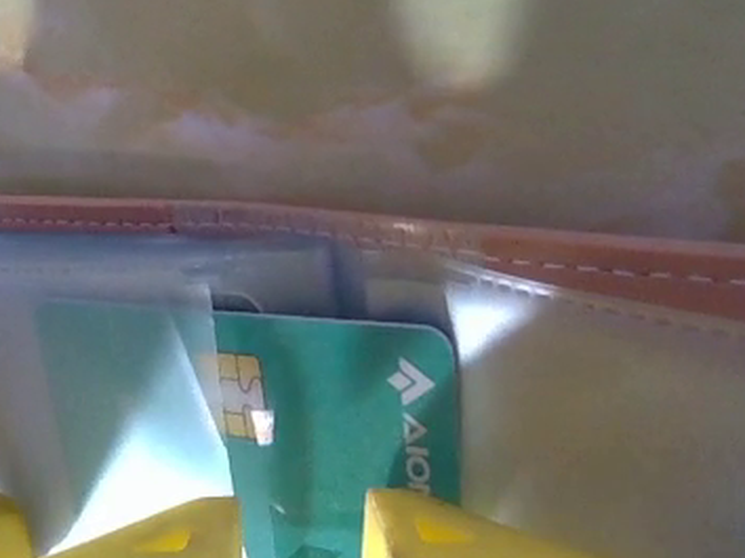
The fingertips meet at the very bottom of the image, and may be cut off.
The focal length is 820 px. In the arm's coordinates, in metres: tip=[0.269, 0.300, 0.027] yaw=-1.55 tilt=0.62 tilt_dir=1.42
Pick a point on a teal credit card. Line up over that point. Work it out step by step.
Teal credit card: pixel (337, 411)
Going straight down, the gripper lands at: (324, 513)
Error right in the picture ≈ 0.001 m
Error up in the picture ≈ 0.013 m
Picture right, in the arm's axes = (cos(yaw), sin(yaw)) = (cos(-1.55), sin(-1.55)) = (0.021, -1.000)
Picture up, in the arm's axes = (-sin(yaw), cos(yaw)) = (1.000, 0.021)
Move = error right × picture right + error up × picture up = 0.001 × (0.021, -1.000) + 0.013 × (1.000, 0.021) = (0.013, -0.001) m
Target = tip + move = (0.269, 0.300) + (0.013, -0.001) = (0.282, 0.299) m
Length of the move = √(0.013² + (-0.001)²) = 0.013 m
Lined up before the move (within 0.02 m)? 0.013 < 0.02, so yes
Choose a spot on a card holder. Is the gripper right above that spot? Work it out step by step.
Card holder: pixel (706, 276)
Going straight down, the gripper lands at: (324, 513)
Error right in the picture ≈ 0.035 m
Error up in the picture ≈ 0.033 m
Picture right, in the arm's axes = (cos(yaw), sin(yaw)) = (cos(-1.55), sin(-1.55)) = (0.021, -1.000)
Picture up, in the arm's axes = (-sin(yaw), cos(yaw)) = (1.000, 0.021)
Move = error right × picture right + error up × picture up = 0.035 × (0.021, -1.000) + 0.033 × (1.000, 0.021) = (0.034, -0.034) m
Target = tip + move = (0.269, 0.300) + (0.034, -0.034) = (0.303, 0.266) m
Length of the move = √(0.034² + (-0.034)²) = 0.048 m
Lined up (within 0.02 m)? 0.048 ≥ 0.02, so no
